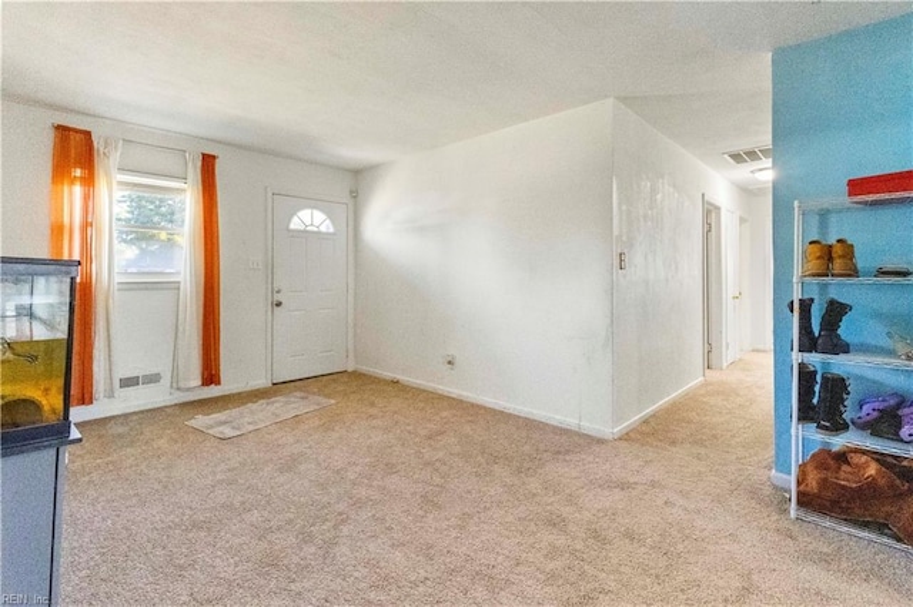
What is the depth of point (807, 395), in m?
2.225
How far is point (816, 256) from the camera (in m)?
2.158
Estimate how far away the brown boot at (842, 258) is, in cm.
210.2
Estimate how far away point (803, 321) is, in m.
2.191
